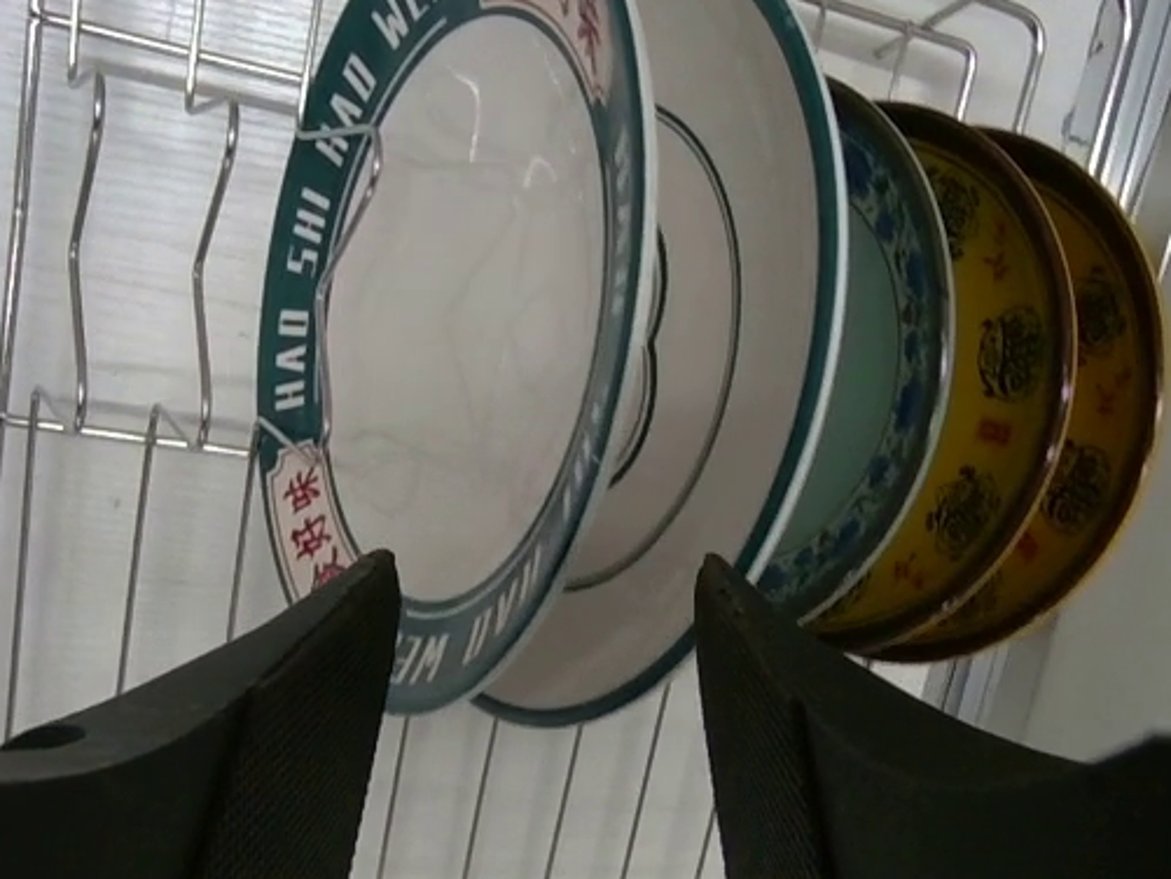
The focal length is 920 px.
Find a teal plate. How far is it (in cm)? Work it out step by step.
Position in the image: (891, 389)
Opposite edges: (838, 598), (903, 140)
Size in the image = √((903 - 838)² + (598 - 140)²) = 463 px
Actual size ≈ 10.2 cm
Depth = focal length × actual size / size in the image = 920 × 10.2 / 463 = 20.3 cm
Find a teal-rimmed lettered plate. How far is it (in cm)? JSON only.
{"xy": [725, 410], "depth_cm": 17.5}
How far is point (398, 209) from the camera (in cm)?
24.1
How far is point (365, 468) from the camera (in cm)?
24.5
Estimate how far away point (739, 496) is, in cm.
16.3
